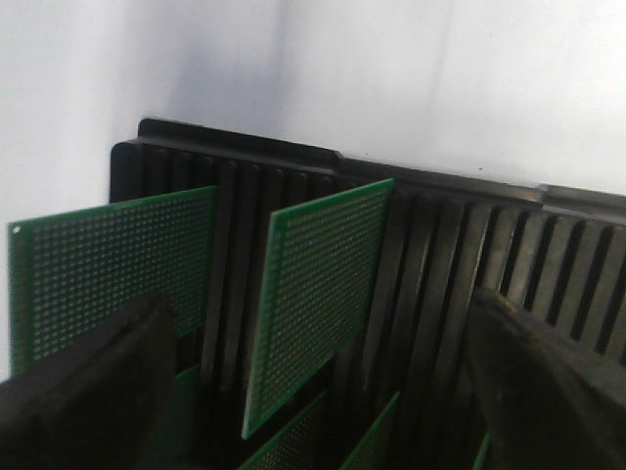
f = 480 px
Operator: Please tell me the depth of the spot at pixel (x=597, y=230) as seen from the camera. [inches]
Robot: ~6.6 inches.
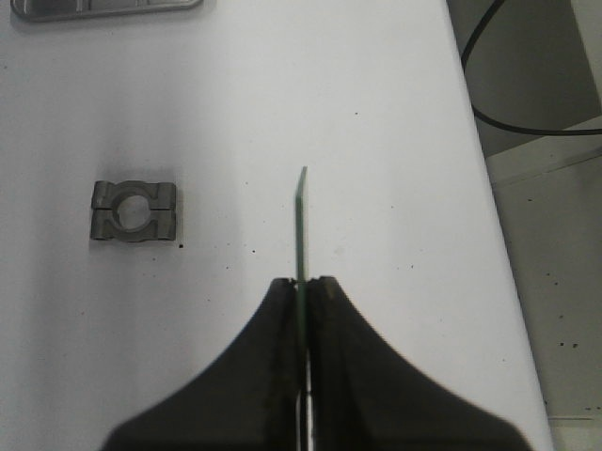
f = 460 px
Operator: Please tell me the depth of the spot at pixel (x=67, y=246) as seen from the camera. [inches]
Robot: ~12.4 inches.
